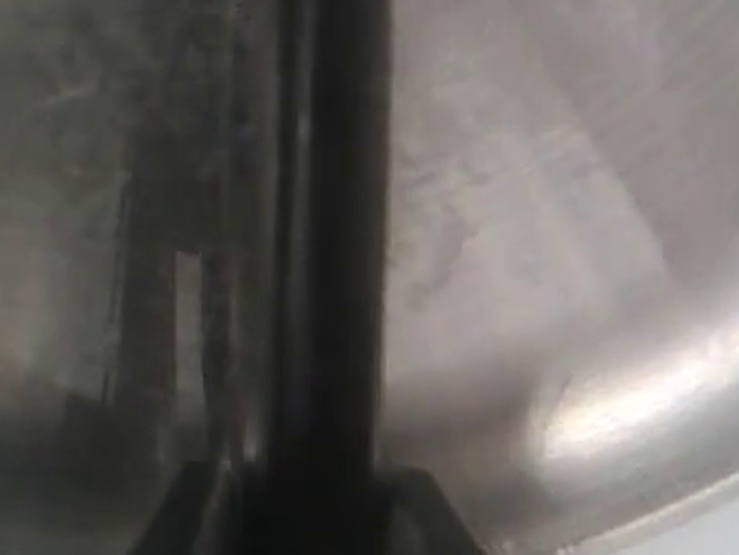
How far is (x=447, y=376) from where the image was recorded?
0.471ft

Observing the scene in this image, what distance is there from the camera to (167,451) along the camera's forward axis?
0.452ft

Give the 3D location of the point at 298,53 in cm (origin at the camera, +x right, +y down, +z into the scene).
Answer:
(-0.8, -2.4, 11.7)

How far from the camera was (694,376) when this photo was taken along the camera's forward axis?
5.91 inches

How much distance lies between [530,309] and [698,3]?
0.042m

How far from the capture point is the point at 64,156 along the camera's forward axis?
0.123 meters

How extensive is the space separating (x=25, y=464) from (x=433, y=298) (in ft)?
0.186

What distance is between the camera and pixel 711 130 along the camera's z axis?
5.44 inches

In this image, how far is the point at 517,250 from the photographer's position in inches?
5.47

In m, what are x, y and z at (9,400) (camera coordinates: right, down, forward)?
(-0.045, 0.015, 0.132)

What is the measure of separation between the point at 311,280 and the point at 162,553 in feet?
0.108

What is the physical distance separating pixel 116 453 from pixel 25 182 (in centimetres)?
3.7

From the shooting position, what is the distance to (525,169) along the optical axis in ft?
0.444

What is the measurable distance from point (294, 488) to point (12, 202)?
0.047 m

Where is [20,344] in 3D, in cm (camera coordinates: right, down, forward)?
(-4.3, 0.8, 13.0)

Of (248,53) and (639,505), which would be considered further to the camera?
(639,505)

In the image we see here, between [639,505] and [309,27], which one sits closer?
[309,27]

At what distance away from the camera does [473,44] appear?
0.422 ft

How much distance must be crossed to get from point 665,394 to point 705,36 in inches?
1.89

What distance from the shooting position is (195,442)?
138mm

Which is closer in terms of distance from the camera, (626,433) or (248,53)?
(248,53)
